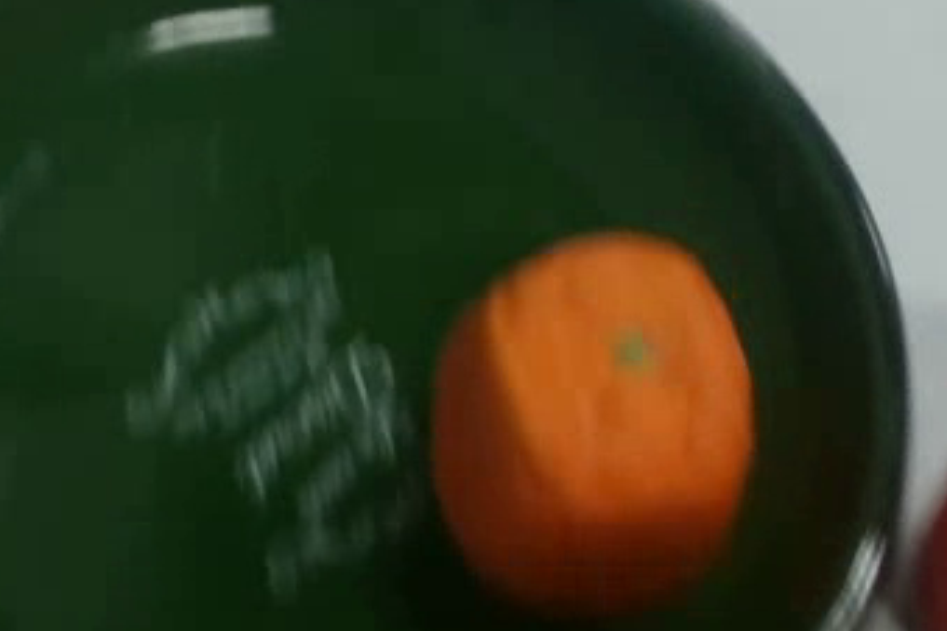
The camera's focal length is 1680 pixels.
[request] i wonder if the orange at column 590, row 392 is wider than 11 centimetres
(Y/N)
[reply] N
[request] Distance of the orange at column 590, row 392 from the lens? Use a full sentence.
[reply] Relative to the camera, the orange at column 590, row 392 sits at a depth of 28.8 centimetres.
